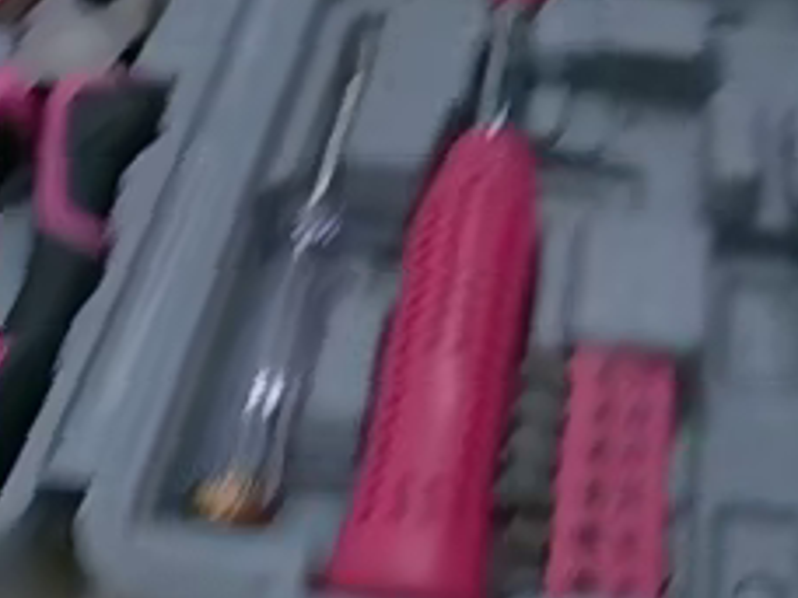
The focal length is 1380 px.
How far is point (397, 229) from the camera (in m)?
0.250
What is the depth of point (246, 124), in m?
0.253
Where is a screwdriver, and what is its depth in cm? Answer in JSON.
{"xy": [243, 484], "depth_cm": 20.8}
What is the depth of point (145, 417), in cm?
21.0
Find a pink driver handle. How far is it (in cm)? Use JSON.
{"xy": [414, 533], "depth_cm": 19.4}
